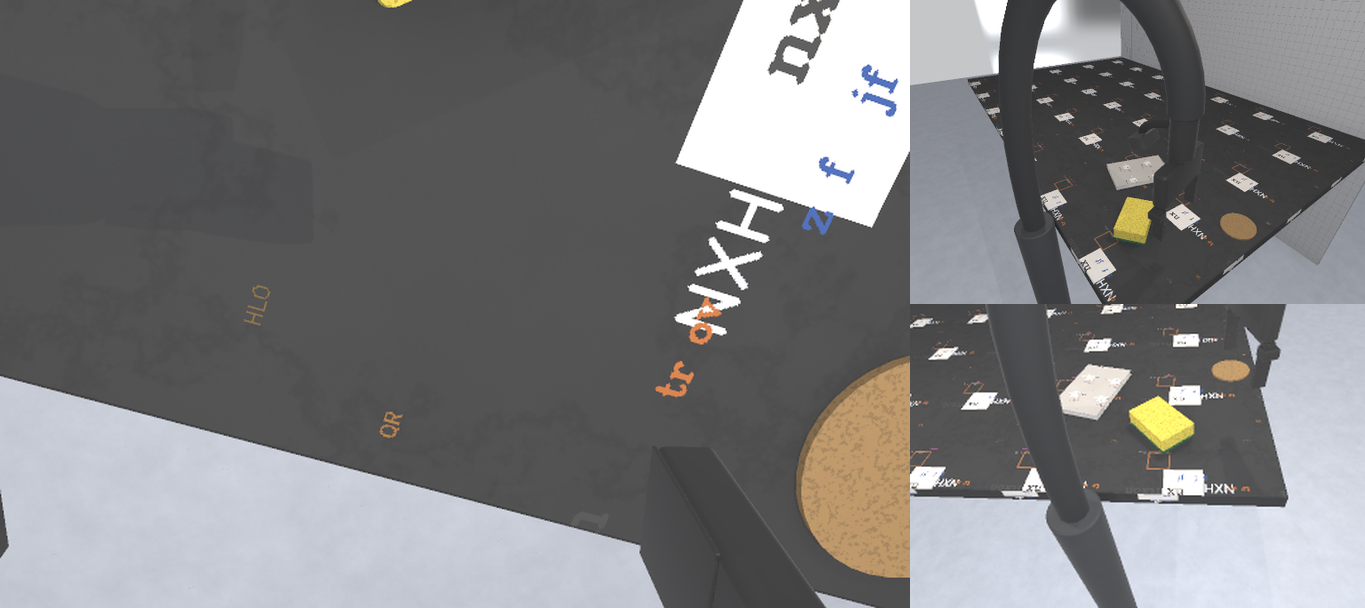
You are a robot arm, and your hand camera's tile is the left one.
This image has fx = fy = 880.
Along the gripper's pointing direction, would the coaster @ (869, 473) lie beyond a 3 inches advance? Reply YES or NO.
YES
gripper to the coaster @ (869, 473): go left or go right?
Right
